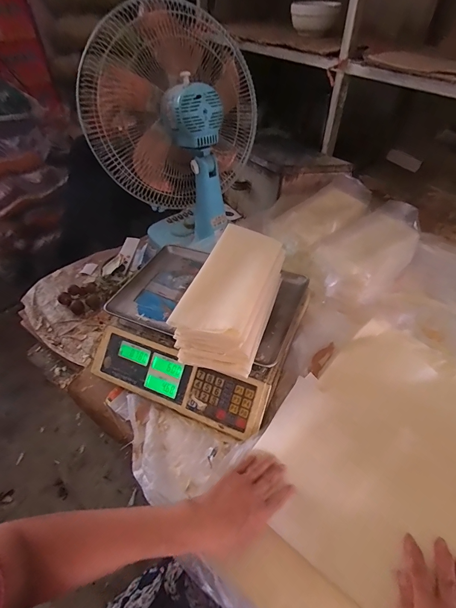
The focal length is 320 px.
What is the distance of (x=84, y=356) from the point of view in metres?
0.69

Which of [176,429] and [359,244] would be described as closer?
[176,429]

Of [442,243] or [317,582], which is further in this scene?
[442,243]

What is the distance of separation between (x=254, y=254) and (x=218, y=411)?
0.27 meters

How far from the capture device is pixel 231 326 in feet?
1.44

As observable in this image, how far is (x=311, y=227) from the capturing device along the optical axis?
0.75m

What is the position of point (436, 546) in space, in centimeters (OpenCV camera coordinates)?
(26.6, 30.9, 40.8)

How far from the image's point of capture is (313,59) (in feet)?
3.04

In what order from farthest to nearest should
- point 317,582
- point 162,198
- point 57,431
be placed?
point 57,431, point 162,198, point 317,582

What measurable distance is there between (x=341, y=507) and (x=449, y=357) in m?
0.35

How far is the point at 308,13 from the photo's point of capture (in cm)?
104.2

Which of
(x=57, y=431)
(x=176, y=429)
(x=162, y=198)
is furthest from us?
(x=57, y=431)

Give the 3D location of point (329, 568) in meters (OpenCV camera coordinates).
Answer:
(0.128, 0.332, 0.403)

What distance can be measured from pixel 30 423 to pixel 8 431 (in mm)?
61

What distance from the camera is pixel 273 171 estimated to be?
0.83 meters

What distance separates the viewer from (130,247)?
0.87m

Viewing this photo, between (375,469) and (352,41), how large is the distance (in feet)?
3.33

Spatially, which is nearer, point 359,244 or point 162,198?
point 359,244

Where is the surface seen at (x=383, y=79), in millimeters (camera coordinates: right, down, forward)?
(401, -580, 828)

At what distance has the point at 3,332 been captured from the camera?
4.418 ft

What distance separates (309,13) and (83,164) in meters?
0.90

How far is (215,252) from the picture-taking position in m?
0.57

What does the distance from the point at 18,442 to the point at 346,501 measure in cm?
97.2
